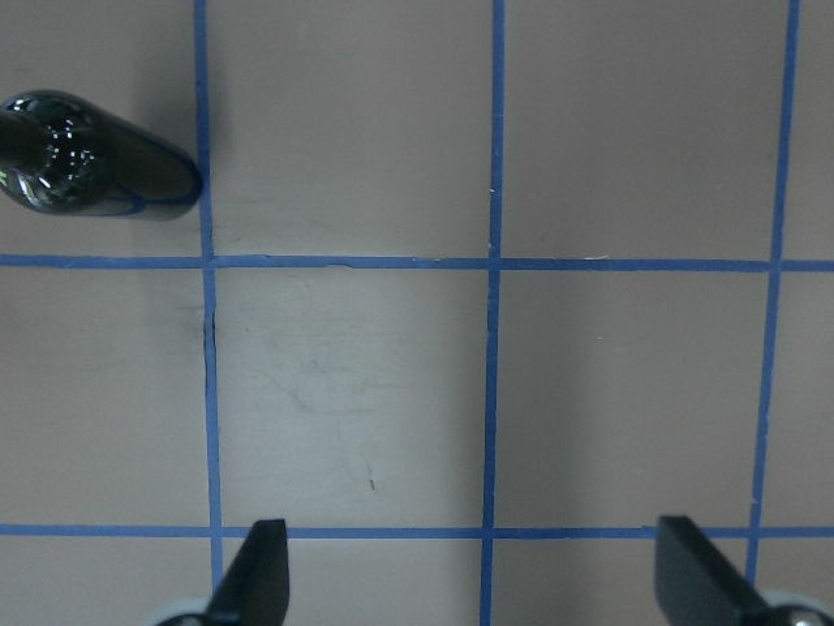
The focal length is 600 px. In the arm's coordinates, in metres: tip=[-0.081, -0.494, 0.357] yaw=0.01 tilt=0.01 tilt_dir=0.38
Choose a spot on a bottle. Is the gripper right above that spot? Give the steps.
Bottle: at (73, 159)
Where the gripper would land: (431, 340)
Offset right in the image ≈ -0.203 m
Offset up in the image ≈ 0.128 m
Image right, in the arm's axes = (cos(yaw), sin(yaw)) = (cos(0.01), sin(0.01)) = (1.000, 0.010)
Image up, in the arm's axes = (-sin(yaw), cos(yaw)) = (-0.010, 1.000)
Move = offset right · image right + offset up · image up = -0.203 · (1.000, 0.010) + 0.128 · (-0.010, 1.000) = (-0.204, 0.126) m
Goal = tip + move = (-0.081, -0.494) + (-0.204, 0.126) = (-0.285, -0.368) m
Distance to move = √((-0.204)² + 0.126²) = 0.240 m
Lined up (within 0.02 m)? 0.240 ≥ 0.02, so no
